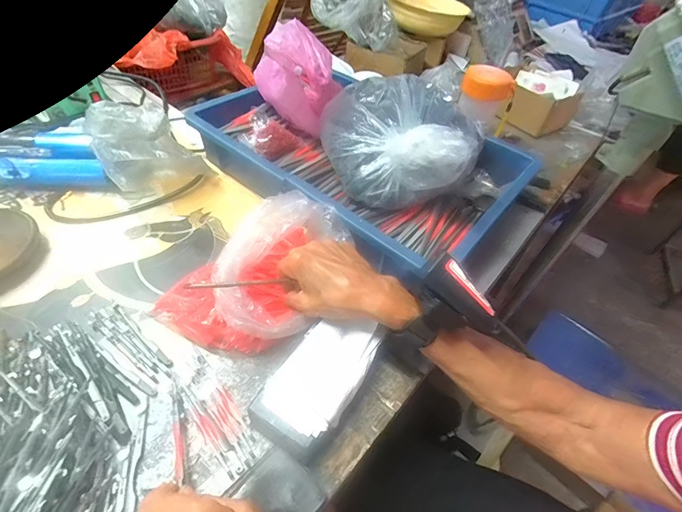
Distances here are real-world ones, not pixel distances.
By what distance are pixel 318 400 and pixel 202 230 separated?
282 millimetres

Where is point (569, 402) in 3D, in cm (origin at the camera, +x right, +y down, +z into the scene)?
(18.3, 11.7, 29.3)

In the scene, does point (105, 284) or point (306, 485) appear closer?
point (306, 485)

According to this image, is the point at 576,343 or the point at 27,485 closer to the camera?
the point at 27,485

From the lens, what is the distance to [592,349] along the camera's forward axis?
3.303 ft

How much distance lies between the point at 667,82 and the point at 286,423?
603 millimetres

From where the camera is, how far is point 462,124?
1.409 feet

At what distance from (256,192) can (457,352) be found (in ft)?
1.18

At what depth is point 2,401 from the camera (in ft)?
0.97

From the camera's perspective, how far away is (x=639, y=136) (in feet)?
1.84

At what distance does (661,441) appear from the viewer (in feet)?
0.78

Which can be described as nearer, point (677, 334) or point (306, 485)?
point (306, 485)

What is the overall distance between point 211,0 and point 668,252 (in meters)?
1.77

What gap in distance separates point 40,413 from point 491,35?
1.06 metres

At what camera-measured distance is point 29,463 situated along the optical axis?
0.27m

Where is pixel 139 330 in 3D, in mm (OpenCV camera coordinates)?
(-204, 76, 371)

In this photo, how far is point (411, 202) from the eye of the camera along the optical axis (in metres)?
0.42

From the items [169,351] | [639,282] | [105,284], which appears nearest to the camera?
[169,351]

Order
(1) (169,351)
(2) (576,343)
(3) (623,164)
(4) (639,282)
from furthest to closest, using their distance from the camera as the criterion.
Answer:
(4) (639,282), (2) (576,343), (3) (623,164), (1) (169,351)

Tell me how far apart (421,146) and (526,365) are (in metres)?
0.23

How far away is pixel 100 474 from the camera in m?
0.28

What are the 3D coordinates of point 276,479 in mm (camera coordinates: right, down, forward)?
(-51, 177, 289)

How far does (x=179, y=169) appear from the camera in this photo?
51.3cm
